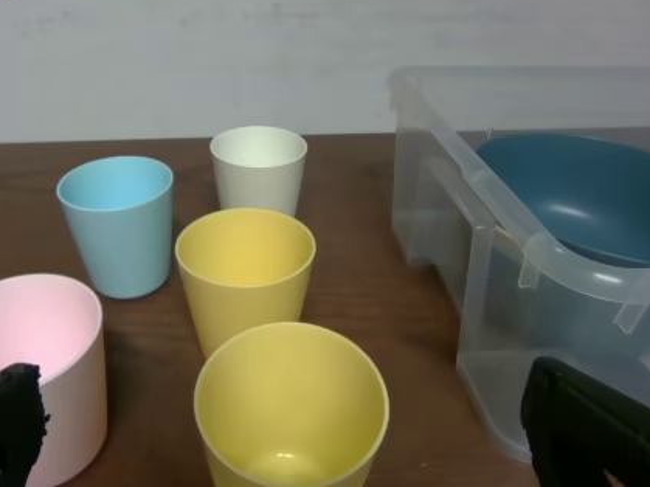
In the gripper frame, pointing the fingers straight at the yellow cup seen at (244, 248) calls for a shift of 18 mm to the left and 91 mm down.
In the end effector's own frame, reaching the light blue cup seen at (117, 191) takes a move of 113 mm to the left, 77 mm down and 262 mm forward.
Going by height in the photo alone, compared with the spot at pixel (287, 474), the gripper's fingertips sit higher.
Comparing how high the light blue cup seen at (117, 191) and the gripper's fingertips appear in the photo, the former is higher.
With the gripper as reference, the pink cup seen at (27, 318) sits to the left.
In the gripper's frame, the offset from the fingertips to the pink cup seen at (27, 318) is 127 mm to the left, 93 mm down and 136 mm forward.
